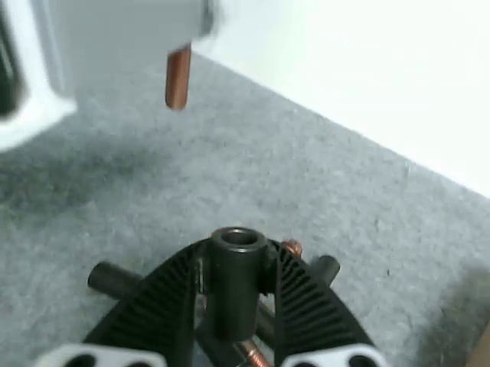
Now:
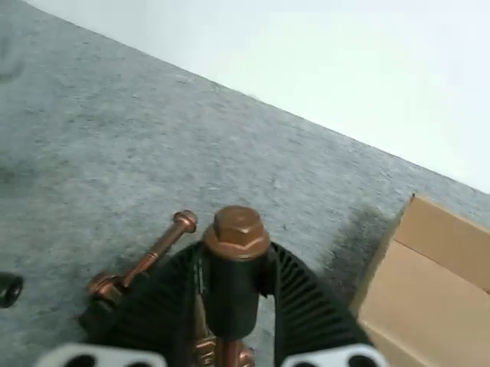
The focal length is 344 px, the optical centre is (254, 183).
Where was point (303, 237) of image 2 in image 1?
[408, 287]
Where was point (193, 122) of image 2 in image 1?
[298, 152]
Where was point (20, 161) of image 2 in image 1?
[150, 174]
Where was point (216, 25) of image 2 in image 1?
[329, 61]
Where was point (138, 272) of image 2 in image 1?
hidden
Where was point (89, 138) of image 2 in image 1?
[207, 158]
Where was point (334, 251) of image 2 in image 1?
[442, 307]
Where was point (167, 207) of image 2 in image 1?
[273, 234]
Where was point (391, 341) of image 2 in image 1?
out of view
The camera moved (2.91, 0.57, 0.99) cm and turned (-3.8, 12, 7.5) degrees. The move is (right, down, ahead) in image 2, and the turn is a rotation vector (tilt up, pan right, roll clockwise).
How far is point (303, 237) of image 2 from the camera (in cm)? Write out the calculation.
Same point in image 1: (408, 287)
Lens distortion: small
Corrected for the turn = (408, 287) rotated by (3.8, -12, -7.5) degrees = (336, 242)
Shift in x = 336 − 303 = 33 px
Pixels from centre = 336 − 254 = 82 px
Depth = (focal length × move right − pixels from centre × move ahead) ÷ shift = (344 × 2.91 − 82 × 0.99) ÷ 33 = (1001.04 − 81.18) ÷ 33 = 919.86 ÷ 33 = 27.9 cm
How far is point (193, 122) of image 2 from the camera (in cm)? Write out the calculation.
Same point in image 1: (298, 152)
Lens distortion: small
Corrected for the turn = (298, 152) rotated by (3.8, -12, -7.5) degrees = (220, 128)
Shift in x = 220 − 193 = 27 px
Pixels from centre = 220 − 254 = -34 px
Depth = (focal length × move right − pixels from centre × move ahead) ÷ shift = (344 × 2.91 − (-34) × 0.99) ÷ 27 = (1001.04 − (-33.66)) ÷ 27 = 1034.7 ÷ 27 = 38.3 cm
